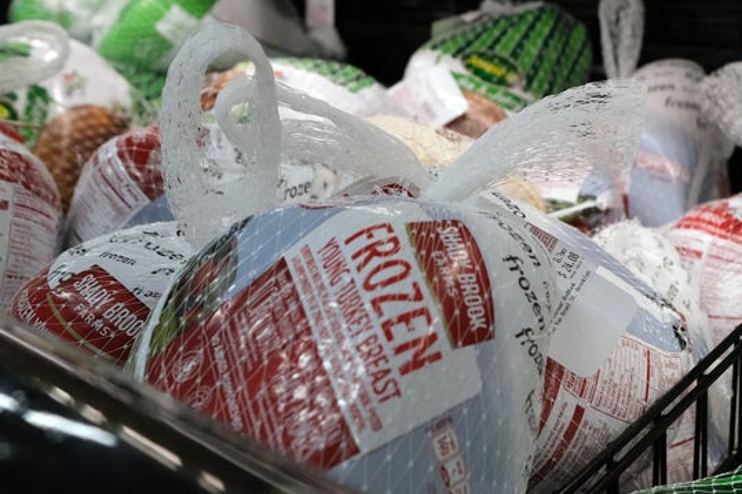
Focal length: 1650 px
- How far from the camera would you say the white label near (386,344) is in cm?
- 84.8 centimeters.
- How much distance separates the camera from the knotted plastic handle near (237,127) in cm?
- 99.4 centimeters.
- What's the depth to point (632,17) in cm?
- 160.0 centimeters.
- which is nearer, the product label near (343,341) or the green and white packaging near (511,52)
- The product label.
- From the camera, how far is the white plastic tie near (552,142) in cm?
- 98.7 centimeters.
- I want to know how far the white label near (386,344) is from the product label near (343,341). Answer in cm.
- 2.2 centimeters.
